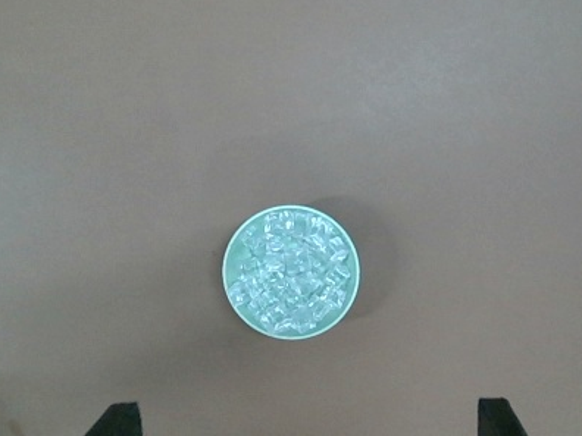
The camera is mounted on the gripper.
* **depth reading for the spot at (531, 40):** 22 inches
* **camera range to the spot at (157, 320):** 25 inches
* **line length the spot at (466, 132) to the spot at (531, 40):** 5 inches
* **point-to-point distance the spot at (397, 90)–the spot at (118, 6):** 12 inches
